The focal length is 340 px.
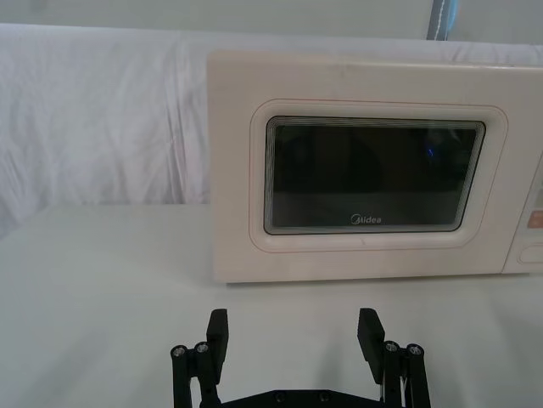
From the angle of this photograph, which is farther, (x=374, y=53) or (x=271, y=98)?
(x=374, y=53)

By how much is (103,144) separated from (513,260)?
69.3cm

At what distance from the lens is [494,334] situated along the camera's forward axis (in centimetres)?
33.6

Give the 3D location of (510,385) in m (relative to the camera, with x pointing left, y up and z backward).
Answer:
(-0.201, -0.154, -0.284)

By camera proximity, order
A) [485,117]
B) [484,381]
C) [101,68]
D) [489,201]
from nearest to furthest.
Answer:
[484,381], [485,117], [489,201], [101,68]

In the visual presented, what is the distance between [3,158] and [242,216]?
1.889ft

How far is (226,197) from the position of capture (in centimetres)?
33.3

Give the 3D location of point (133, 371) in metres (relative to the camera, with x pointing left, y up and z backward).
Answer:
(0.121, -0.144, -0.288)

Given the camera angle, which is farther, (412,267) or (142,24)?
(142,24)

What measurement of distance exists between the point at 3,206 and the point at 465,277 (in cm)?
82.8

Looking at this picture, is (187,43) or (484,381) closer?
(484,381)

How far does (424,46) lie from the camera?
65.0 cm

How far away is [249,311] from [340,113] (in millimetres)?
223

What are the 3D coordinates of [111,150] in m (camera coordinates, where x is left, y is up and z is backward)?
(0.316, 0.106, -0.650)

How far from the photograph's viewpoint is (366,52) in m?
0.631

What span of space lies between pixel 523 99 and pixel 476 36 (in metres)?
0.728

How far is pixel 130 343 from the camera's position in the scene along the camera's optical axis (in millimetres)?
316

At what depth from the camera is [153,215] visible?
582 mm

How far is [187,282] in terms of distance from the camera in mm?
407

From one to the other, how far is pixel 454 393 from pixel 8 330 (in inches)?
16.28

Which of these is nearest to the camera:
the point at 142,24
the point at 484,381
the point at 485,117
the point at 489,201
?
the point at 484,381

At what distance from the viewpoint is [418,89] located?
315mm

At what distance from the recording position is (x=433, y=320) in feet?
1.152
